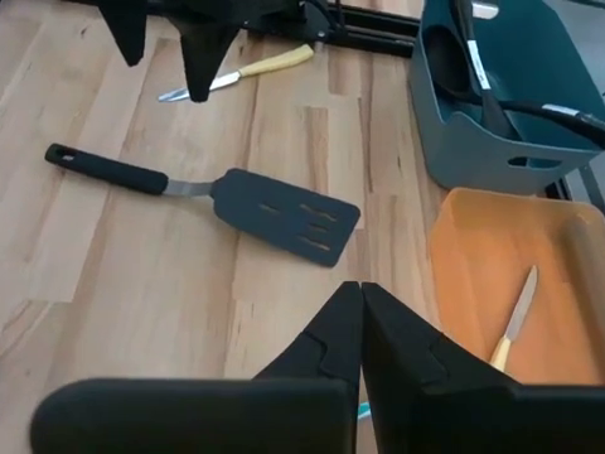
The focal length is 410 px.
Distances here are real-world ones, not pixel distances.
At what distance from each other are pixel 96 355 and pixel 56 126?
261 millimetres

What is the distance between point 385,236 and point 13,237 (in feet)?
1.20

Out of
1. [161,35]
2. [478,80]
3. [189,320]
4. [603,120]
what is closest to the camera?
[189,320]

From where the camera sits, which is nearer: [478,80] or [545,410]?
[545,410]

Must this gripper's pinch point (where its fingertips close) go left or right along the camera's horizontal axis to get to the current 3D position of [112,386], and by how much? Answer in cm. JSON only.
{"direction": "left", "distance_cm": 3.4}

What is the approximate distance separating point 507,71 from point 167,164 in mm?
497

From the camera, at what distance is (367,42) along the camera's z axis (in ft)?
1.95

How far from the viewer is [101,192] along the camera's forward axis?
429mm

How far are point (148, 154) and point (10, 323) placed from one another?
0.677 feet

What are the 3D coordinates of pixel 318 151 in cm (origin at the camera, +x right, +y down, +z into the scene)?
(2.0, -9.1, 49.7)

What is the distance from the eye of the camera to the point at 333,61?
58.2 cm

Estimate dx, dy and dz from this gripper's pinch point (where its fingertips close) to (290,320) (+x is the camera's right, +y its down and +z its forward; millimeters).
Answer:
(-28, 70, 282)

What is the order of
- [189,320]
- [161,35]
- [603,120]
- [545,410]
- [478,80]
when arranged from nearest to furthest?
1. [545,410]
2. [189,320]
3. [603,120]
4. [478,80]
5. [161,35]

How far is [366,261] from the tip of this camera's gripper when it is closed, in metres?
0.33

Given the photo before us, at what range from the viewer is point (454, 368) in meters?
0.06

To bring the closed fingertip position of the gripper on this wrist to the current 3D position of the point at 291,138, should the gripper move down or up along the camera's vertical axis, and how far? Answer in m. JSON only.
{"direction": "up", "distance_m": 0.127}

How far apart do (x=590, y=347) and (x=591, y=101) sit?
27.4 centimetres

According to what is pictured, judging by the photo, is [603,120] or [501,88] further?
[501,88]

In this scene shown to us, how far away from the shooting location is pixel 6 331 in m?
0.35

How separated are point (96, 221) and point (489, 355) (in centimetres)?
41.3

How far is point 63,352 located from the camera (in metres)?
0.35

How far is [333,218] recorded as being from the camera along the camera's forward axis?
450mm

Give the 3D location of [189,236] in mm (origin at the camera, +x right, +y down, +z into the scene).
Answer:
(-112, 10, 419)

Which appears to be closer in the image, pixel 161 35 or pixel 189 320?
pixel 189 320

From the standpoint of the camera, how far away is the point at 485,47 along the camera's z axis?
1.918ft

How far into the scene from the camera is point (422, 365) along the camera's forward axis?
0.204 feet

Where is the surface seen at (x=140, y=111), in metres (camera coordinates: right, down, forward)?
(-0.188, -0.134, 0.488)
